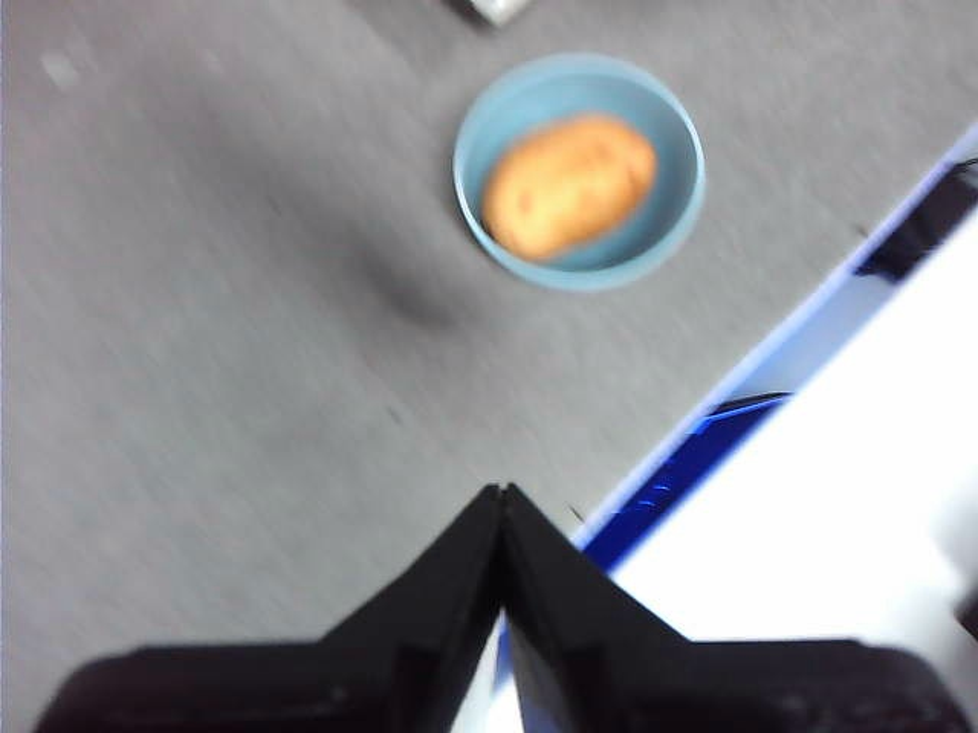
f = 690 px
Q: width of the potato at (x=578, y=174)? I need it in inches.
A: ~2.4 in.
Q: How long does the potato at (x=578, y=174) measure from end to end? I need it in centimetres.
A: ~9.5 cm.
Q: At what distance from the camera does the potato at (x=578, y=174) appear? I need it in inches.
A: ~13.7 in.
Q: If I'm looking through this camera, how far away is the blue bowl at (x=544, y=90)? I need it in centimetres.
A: ~35.8 cm.
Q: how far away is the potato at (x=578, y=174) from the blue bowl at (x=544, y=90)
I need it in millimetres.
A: ~49 mm.
